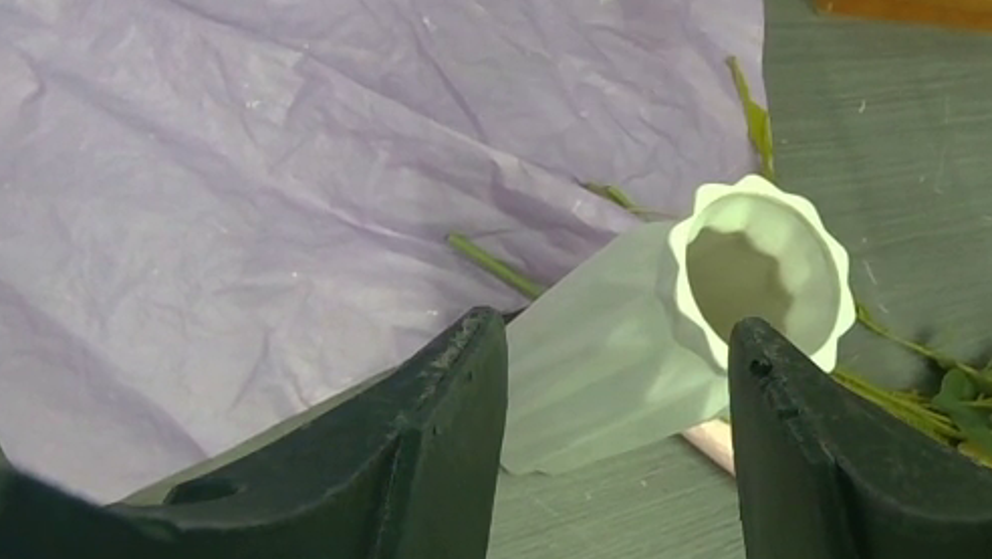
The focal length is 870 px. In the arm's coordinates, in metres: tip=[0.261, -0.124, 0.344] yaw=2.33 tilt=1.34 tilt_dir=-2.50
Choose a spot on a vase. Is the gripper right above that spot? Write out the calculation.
Vase: at (617, 340)
Going straight down, the gripper lands at: (337, 520)
Gap right in the image ≈ 0.063 m
Gap up in the image ≈ 0.045 m
Image right, in the arm's axes = (cos(yaw), sin(yaw)) = (cos(2.33), sin(2.33)) = (-0.688, 0.725)
Image up, in the arm's axes = (-sin(yaw), cos(yaw)) = (-0.725, -0.688)
Move = gap right * image right + gap up * image up = 0.063 * (-0.688, 0.725) + 0.045 * (-0.725, -0.688) = (-0.076, 0.015) m
Target = tip + move = (0.261, -0.124) + (-0.076, 0.015) = (0.185, -0.109) m
Length of the move = sqrt((-0.076)^2 + 0.015^2) = 0.077 m
Lined up (within 0.02 m)? 0.077 >= 0.02, so no
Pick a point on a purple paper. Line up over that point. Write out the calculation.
Purple paper: at (251, 57)
Going straight down, the gripper lands at: (337, 520)
Gap right in the image ≈ -0.078 m
Gap up in the image ≈ 0.214 m
Image right, in the arm's axes = (cos(yaw), sin(yaw)) = (cos(2.33), sin(2.33)) = (-0.688, 0.725)
Image up, in the arm's axes = (-sin(yaw), cos(yaw)) = (-0.725, -0.688)
Move = gap right * image right + gap up * image up = -0.078 * (-0.688, 0.725) + 0.214 * (-0.725, -0.688) = (-0.101, -0.204) m
Target = tip + move = (0.261, -0.124) + (-0.101, -0.204) = (0.160, -0.328) m
Length of the move = sqrt((-0.101)^2 + (-0.204)^2) = 0.228 m
Lined up before the move (within 0.02 m)? 0.228 >= 0.02, so no
